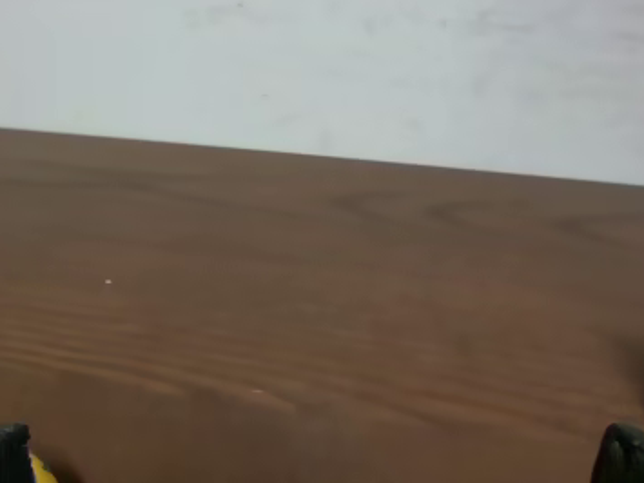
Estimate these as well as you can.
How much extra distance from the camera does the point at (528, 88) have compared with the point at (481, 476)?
about 26.2 centimetres

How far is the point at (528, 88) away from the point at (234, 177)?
about 28.6 centimetres

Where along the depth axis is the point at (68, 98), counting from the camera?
about 60.8 centimetres

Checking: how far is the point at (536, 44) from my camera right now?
about 53.2 centimetres

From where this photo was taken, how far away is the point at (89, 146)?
about 60.6 centimetres

